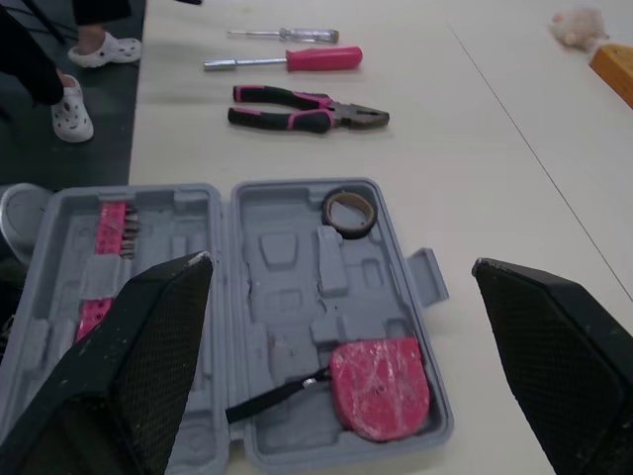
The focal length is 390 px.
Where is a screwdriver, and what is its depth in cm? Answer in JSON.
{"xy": [315, 58], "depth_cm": 41.5}
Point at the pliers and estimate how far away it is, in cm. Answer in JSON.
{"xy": [321, 114], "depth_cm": 36.2}
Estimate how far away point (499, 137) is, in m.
0.405
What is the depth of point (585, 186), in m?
0.380
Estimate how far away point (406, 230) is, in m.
0.319
